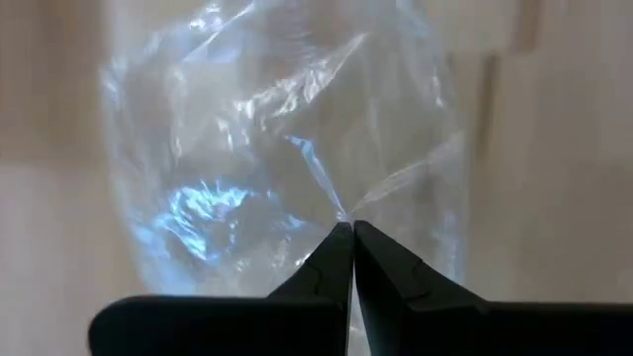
### What depth does the camera see the spot at pixel (188, 44) at? No need to be exact. Say it as you would aloud.
seven inches

### Give me the depth of the spot at pixel (125, 145). No need to be exact. Say it as you would aloud.
seven inches

### Judge whether the spot at pixel (99, 258) lies more than 20 inches away from the camera.
nope

### Need depth of the spot at pixel (129, 239) from the camera. No need to be exact. Say it as you would aloud.
eight inches

